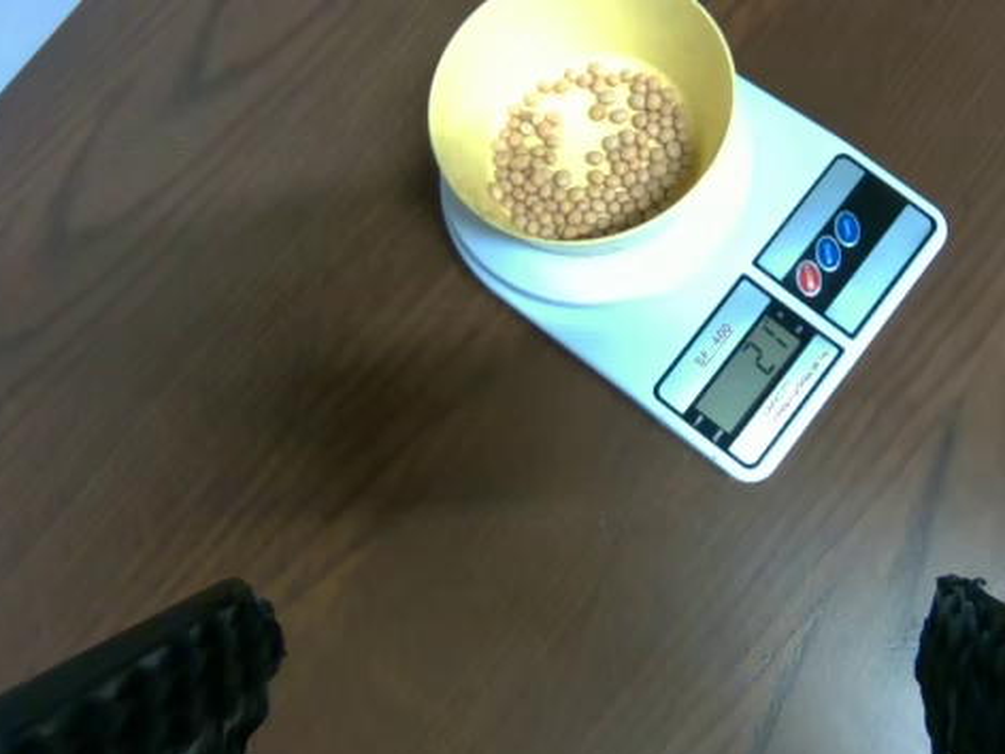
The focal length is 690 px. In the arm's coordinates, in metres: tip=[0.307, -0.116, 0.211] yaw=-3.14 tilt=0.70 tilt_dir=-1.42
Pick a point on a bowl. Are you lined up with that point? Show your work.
Bowl: pixel (524, 39)
Spot straight below the gripper: (661, 576)
Error right in the picture ≈ -0.053 m
Error up in the picture ≈ 0.222 m
Picture right, in the arm's axes = (cos(yaw), sin(yaw)) = (cos(-3.14), sin(-3.14)) = (-1.000, -0.002)
Picture up, in the arm's axes = (-sin(yaw), cos(yaw)) = (0.002, -1.000)
Move = error right · picture right + error up · picture up = -0.053 · (-1.000, -0.002) + 0.222 · (0.002, -1.000) = (0.053, -0.222) m
New position = tip + move = (0.307, -0.116) + (0.053, -0.222) = (0.360, -0.338) m
Distance to move = √(0.053² + (-0.222)²) = 0.228 m
Lined up (within 0.02 m)? 0.228 ≥ 0.02, so no
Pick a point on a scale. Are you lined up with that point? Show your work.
Scale: pixel (729, 316)
Spot straight below the gripper: (661, 576)
Error right in the picture ≈ 0.032 m
Error up in the picture ≈ 0.112 m
Picture right, in the arm's axes = (cos(yaw), sin(yaw)) = (cos(-3.14), sin(-3.14)) = (-1.000, -0.002)
Picture up, in the arm's axes = (-sin(yaw), cos(yaw)) = (0.002, -1.000)
Move = error right · picture right + error up · picture up = 0.032 · (-1.000, -0.002) + 0.112 · (0.002, -1.000) = (-0.032, -0.112) m
New position = tip + move = (0.307, -0.116) + (-0.032, -0.112) = (0.275, -0.228) m
Distance to move = √((-0.032)² + (-0.112)²) = 0.116 m
Lined up (within 0.02 m)? 0.116 ≥ 0.02, so no
